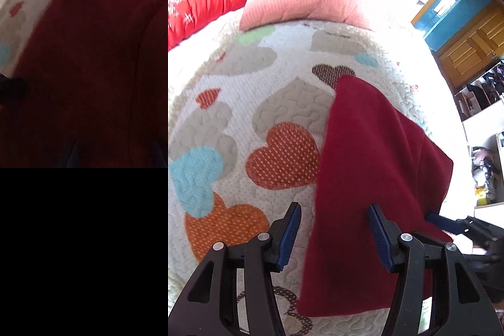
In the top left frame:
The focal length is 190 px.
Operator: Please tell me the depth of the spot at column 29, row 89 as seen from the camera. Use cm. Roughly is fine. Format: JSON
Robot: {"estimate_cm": 15}
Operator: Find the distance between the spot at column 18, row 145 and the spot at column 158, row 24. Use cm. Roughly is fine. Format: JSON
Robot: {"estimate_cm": 14}
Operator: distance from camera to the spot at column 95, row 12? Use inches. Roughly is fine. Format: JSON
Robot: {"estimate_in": 6}
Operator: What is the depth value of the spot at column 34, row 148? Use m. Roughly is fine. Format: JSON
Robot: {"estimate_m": 0.13}
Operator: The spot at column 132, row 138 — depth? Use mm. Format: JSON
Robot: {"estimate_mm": 100}
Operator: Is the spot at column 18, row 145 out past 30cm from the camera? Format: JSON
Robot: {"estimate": false}
